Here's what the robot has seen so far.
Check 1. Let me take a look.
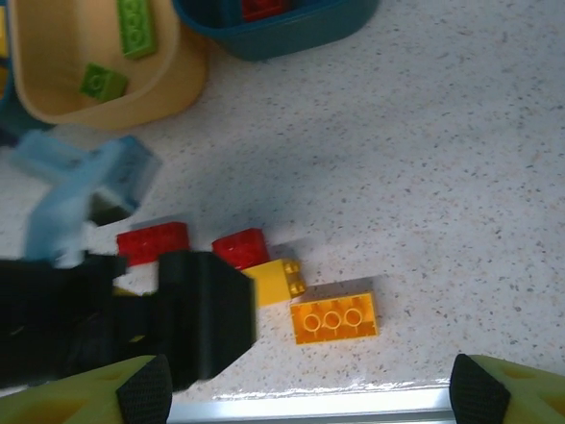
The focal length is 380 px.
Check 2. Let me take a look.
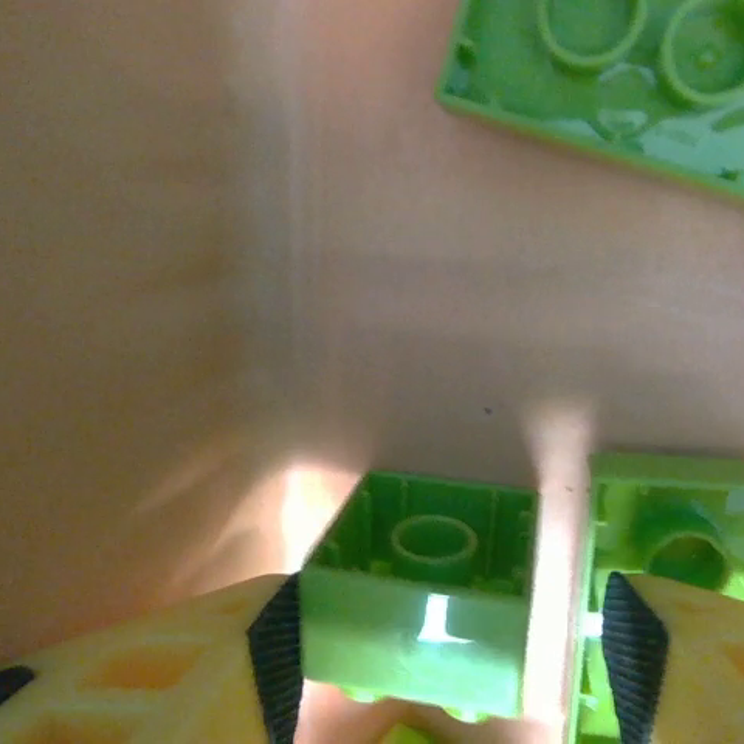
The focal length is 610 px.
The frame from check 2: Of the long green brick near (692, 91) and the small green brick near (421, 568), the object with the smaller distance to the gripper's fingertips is the small green brick.
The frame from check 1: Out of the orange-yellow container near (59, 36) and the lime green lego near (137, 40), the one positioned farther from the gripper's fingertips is the orange-yellow container.
